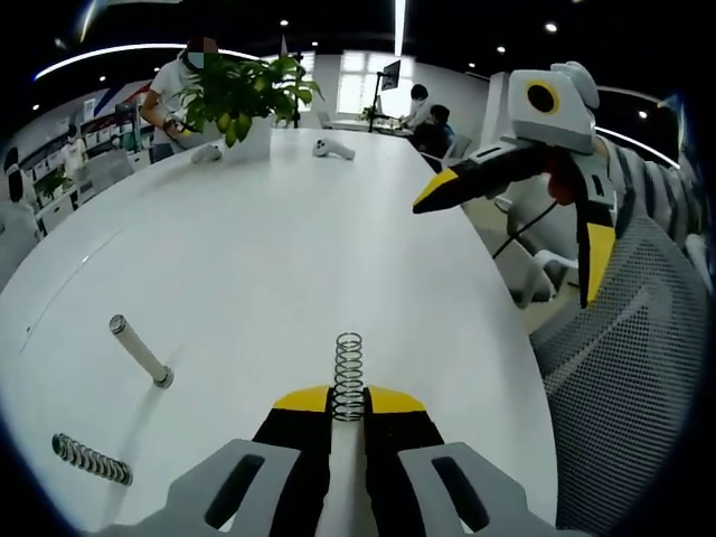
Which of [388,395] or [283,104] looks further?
[283,104]

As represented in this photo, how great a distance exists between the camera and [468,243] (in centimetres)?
28.7

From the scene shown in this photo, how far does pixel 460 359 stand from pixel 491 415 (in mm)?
48

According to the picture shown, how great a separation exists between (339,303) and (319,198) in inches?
8.84

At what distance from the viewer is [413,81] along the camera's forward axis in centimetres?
365.2

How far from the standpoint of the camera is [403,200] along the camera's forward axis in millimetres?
377

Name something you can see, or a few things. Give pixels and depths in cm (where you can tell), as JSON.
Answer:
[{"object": "spring", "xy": [349, 364], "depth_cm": 14.3}, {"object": "pin", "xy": [141, 349]}, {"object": "grey mesh chair", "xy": [638, 370]}, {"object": "white pot", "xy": [256, 139], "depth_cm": 52.4}, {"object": "leafy plant", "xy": [241, 96], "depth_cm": 39.4}, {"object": "tabletop", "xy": [336, 223], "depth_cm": 28.7}]

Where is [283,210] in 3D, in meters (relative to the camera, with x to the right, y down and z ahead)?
(-0.094, -0.094, 0.307)

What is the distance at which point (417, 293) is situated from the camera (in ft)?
0.658

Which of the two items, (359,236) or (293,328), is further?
(359,236)

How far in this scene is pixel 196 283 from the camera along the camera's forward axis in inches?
7.21

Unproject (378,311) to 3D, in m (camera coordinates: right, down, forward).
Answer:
(0.021, 0.025, 0.180)

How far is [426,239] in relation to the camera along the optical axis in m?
0.277

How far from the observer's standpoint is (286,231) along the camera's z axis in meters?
0.263

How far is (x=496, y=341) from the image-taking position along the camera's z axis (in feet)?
0.536

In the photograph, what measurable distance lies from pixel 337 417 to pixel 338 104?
595.1 cm

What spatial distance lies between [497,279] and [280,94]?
0.625 meters
